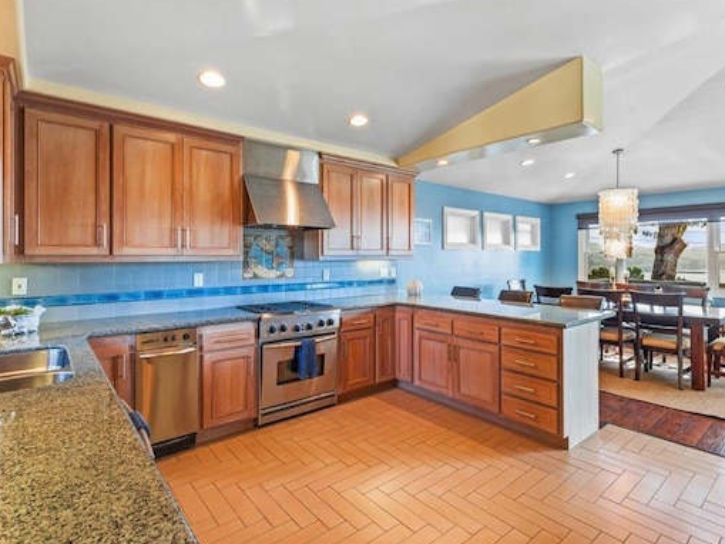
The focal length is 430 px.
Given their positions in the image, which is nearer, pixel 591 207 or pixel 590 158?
pixel 590 158

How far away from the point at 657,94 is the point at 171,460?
4.73m

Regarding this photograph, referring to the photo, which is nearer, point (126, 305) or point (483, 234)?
point (126, 305)

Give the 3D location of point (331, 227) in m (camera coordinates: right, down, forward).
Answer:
(-0.26, -0.39, 3.73)

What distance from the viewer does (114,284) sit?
325cm

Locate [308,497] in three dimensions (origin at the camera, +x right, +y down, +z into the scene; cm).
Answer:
(-29, 124, 243)

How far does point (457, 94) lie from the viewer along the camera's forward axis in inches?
127

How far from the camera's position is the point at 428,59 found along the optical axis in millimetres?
2711

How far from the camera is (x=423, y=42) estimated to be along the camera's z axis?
8.28 ft

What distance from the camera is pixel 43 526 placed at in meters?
0.80

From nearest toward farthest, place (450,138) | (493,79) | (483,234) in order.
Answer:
(493,79) → (450,138) → (483,234)

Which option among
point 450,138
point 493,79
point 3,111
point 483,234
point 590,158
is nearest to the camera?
point 3,111

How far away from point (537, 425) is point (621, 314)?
206 centimetres

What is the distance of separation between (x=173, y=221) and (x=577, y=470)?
318cm

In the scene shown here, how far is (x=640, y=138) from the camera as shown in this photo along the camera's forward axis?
176 inches

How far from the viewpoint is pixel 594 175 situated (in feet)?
19.0

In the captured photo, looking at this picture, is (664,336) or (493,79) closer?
(493,79)

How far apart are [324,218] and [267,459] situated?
1906 millimetres

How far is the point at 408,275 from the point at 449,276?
794mm

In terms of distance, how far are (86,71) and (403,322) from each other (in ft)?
9.81

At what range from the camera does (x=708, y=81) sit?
3.30 m

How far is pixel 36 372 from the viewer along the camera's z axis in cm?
213

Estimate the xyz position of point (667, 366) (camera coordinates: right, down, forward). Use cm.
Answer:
(354, 109, 476)
